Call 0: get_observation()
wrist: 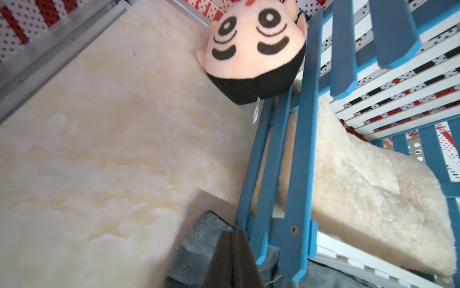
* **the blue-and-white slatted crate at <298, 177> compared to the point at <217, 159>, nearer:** The blue-and-white slatted crate at <298, 177>.
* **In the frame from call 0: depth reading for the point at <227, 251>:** 7.6 cm.
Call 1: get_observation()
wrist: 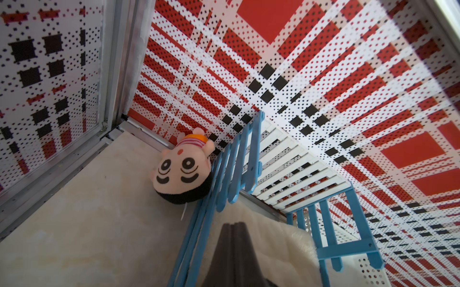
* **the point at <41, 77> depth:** 20.5 cm.
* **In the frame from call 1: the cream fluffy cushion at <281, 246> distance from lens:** 35.6 cm.
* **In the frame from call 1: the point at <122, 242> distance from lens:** 26.2 cm.
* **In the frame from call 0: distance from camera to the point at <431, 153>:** 29.8 cm.
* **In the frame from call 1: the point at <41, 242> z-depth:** 21.7 cm.
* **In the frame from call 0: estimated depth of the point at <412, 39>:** 10.7 cm.
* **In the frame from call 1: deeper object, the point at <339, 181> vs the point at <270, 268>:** The point at <339, 181>.
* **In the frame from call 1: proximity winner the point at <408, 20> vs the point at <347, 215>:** The point at <408, 20>.
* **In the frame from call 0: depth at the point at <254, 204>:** 17.9 cm.
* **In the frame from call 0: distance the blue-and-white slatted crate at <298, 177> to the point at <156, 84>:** 17.5 cm.
